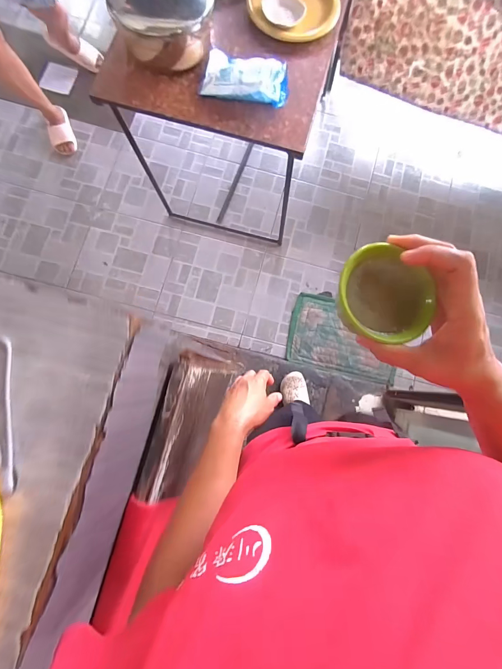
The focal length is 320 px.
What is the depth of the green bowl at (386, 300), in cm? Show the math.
Endpoints: (386, 242), (386, 344)
Actual size ~ 9.3 cm
Apparent size = 344 - 242 = 102 px
Depth = focal length * actual size / apparent size = 320 * 9.3 / 102 = 29.2 cm
